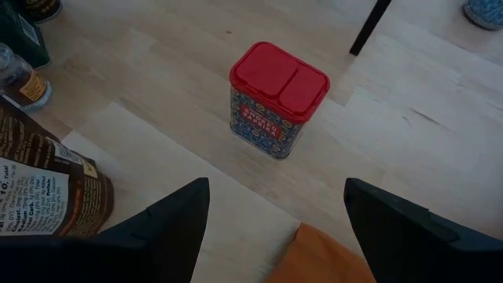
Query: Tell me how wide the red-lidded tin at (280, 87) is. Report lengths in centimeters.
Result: 6.5 cm.
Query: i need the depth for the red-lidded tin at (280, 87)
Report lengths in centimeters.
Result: 18.1 cm.
